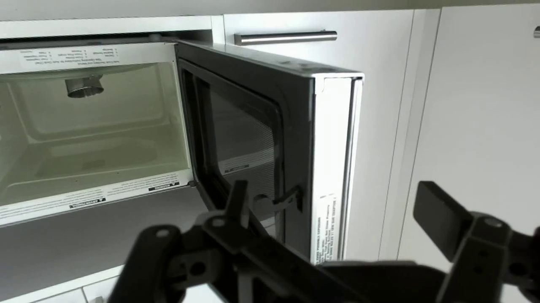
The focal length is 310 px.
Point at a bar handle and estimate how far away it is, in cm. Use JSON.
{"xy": [325, 35], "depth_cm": 52.1}
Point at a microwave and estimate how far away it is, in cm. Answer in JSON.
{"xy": [154, 114], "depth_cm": 80.2}
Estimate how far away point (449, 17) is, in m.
0.580
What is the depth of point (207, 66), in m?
0.341
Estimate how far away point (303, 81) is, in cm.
17.5
